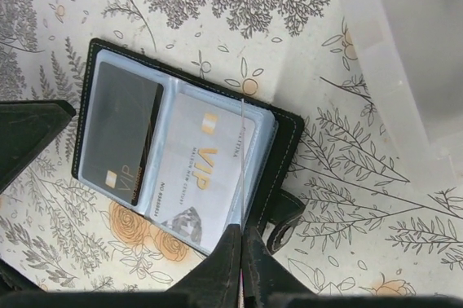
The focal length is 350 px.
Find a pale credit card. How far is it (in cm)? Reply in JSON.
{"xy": [201, 166], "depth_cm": 21.1}
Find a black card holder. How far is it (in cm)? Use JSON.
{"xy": [278, 207], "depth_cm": 20.2}
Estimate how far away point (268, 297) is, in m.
0.077
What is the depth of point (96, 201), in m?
0.273
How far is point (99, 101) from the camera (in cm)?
23.8
